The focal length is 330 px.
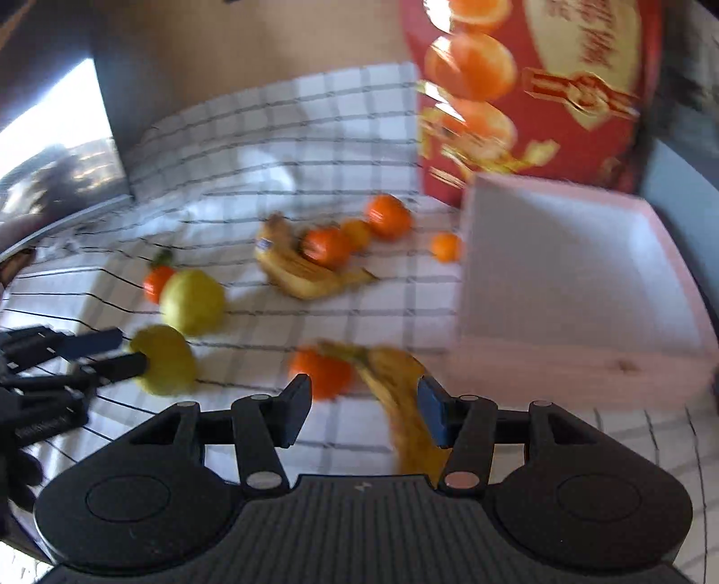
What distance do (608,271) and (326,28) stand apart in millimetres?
418

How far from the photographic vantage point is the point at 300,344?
0.27 meters

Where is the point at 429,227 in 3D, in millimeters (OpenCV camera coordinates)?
(73, -82, 353)

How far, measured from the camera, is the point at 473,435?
7.2 cm

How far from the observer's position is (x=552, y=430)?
0.07 m

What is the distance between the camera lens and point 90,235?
1.584ft

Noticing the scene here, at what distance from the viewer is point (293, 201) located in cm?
39.3

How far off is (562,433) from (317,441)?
0.575 feet

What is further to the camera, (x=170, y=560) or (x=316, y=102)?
(x=316, y=102)

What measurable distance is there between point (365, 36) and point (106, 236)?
1.758 feet

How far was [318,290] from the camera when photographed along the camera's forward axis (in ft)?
0.94

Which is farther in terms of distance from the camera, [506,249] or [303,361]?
[506,249]

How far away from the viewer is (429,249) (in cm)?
32.7

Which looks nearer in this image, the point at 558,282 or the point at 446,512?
the point at 446,512

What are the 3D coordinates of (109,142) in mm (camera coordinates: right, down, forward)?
(-316, -202, 297)

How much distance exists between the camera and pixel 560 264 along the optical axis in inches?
11.03

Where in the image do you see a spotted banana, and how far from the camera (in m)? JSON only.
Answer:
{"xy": [396, 378], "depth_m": 0.195}

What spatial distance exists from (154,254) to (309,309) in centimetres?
26.7

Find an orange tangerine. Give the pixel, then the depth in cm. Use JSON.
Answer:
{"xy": [321, 373], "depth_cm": 21.2}
